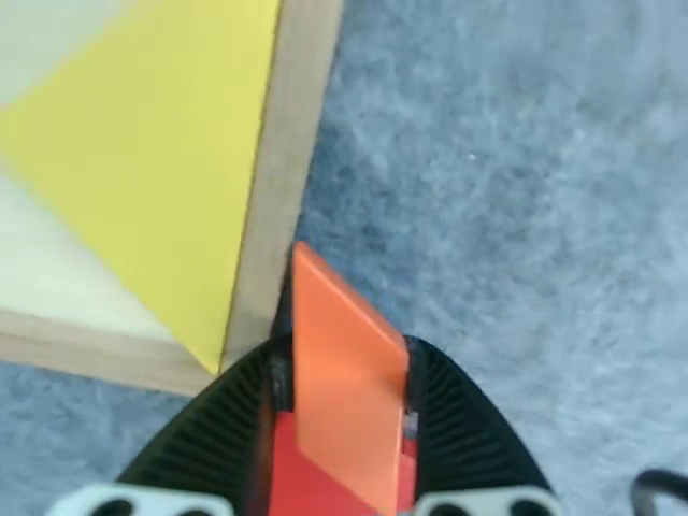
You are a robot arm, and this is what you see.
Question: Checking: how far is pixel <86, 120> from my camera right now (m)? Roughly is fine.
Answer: 0.11

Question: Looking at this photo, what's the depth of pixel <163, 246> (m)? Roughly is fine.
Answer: 0.12

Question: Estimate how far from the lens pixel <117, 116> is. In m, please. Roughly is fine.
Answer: 0.11

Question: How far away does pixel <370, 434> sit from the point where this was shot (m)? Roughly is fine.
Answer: 0.12

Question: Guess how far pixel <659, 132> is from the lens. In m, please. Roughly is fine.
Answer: 0.11

